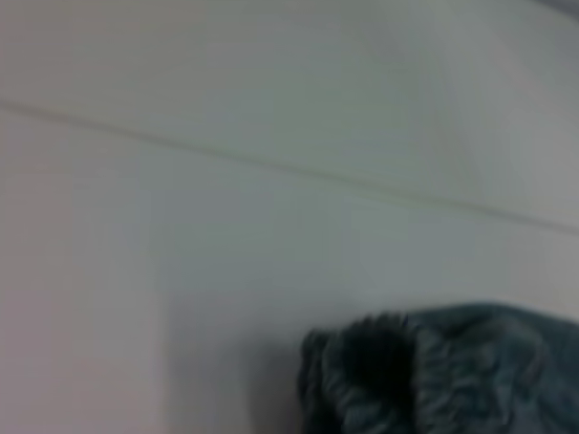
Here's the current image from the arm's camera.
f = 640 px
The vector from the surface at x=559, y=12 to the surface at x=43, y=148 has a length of 103.3 centimetres.
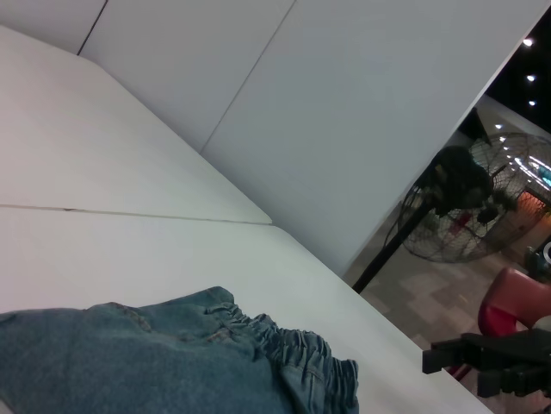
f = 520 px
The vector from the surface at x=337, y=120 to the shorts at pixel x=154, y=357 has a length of 66.7 centimetres.
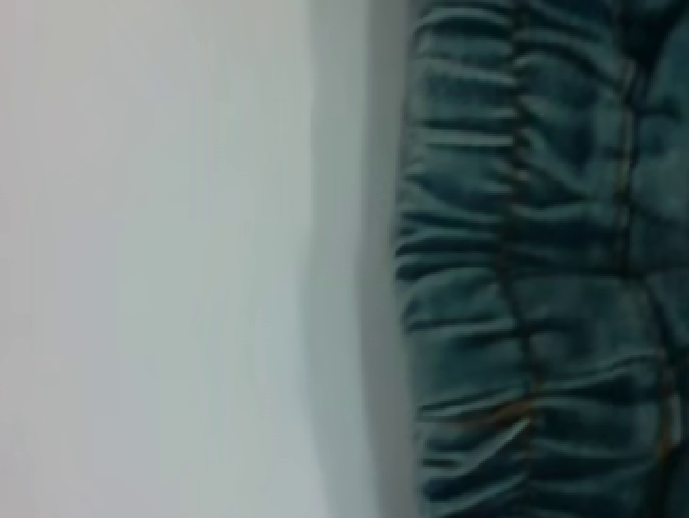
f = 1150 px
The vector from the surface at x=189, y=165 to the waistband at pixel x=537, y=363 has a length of 7.0 centimetres.
